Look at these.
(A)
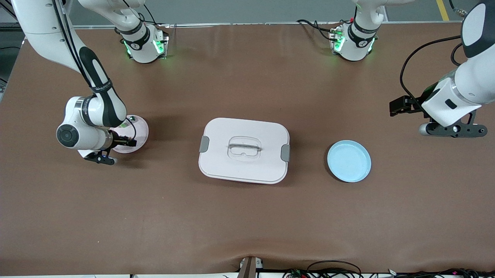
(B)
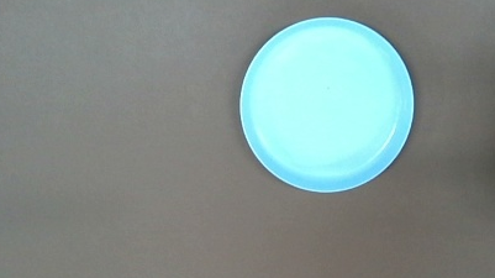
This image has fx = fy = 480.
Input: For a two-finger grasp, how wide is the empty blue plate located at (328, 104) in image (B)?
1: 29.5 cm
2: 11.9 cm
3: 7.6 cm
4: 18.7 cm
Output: 4: 18.7 cm
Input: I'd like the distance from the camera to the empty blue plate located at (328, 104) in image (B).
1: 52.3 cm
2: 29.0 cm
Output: 1: 52.3 cm
